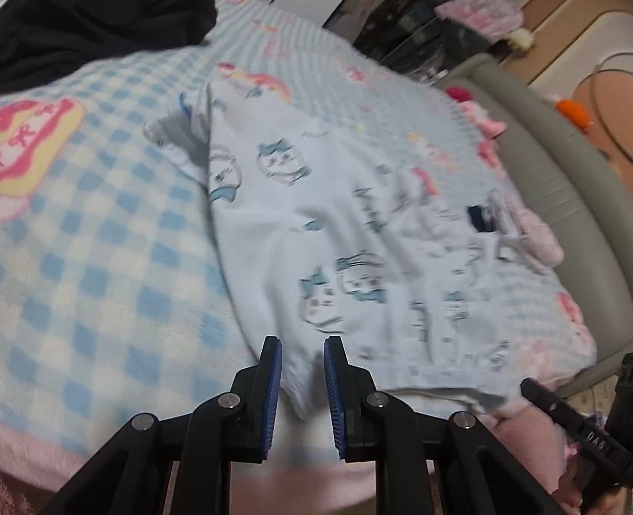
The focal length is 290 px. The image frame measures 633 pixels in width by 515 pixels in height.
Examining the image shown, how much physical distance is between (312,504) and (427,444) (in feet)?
0.382

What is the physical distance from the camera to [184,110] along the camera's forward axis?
171 millimetres

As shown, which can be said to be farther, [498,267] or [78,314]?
[498,267]

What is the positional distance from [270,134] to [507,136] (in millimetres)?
1154

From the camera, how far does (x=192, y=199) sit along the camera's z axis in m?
0.172

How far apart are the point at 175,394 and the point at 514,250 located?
578mm

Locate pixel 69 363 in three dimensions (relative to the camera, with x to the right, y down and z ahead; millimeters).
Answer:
(-105, 44, 82)

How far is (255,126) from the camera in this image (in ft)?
0.628

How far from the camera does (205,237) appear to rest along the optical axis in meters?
0.160

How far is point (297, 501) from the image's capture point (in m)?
0.118

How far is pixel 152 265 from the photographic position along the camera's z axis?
126 mm

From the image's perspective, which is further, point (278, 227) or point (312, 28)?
point (312, 28)

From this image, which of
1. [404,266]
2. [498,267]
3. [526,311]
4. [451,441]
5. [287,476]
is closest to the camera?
[451,441]

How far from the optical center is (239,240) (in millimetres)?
159

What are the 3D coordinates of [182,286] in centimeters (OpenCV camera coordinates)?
(-6.6, 1.4, 12.9)

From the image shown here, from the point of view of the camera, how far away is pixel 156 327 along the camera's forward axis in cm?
11.2

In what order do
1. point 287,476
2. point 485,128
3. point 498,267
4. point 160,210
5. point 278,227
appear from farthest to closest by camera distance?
point 485,128
point 498,267
point 278,227
point 160,210
point 287,476

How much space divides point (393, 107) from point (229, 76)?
0.579 meters

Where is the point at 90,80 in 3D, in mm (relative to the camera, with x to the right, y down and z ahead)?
(-204, -169, 163)

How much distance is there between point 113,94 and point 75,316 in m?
0.196

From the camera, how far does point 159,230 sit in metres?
0.140

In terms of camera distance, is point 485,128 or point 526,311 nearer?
point 526,311

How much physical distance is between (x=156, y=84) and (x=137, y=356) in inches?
9.93
